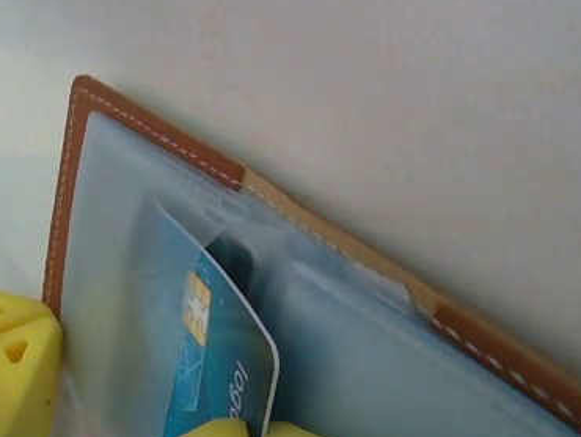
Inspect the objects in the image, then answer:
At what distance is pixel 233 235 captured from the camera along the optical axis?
0.111 meters

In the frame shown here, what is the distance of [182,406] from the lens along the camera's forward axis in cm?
11.2

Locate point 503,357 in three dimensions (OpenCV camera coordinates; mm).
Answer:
(27, 18, 81)

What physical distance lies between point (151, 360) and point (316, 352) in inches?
1.69

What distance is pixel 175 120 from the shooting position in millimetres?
130

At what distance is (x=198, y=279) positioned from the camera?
111 millimetres

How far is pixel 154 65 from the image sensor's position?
0.134 meters

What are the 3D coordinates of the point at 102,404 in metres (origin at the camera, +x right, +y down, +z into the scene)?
(-0.044, 0.044, 0.141)

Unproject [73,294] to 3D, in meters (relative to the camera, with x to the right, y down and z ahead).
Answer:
(-0.053, 0.019, 0.148)

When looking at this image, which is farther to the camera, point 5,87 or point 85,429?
point 5,87

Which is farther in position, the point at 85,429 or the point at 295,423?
the point at 85,429

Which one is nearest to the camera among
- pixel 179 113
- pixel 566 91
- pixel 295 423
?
pixel 566 91

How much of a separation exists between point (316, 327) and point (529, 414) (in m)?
0.034

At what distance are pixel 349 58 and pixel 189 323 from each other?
2.15 inches

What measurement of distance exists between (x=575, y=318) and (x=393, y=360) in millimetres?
25

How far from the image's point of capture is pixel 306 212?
10.2 cm

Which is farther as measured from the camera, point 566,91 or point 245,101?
point 245,101

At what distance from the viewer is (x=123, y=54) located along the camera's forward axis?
142mm

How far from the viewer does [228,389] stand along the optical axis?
0.338ft

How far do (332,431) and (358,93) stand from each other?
0.054m

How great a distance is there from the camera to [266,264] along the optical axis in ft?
0.350

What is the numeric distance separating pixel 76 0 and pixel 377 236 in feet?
0.352

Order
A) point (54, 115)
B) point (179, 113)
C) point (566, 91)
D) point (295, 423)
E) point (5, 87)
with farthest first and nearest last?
point (5, 87) > point (54, 115) > point (179, 113) > point (295, 423) > point (566, 91)
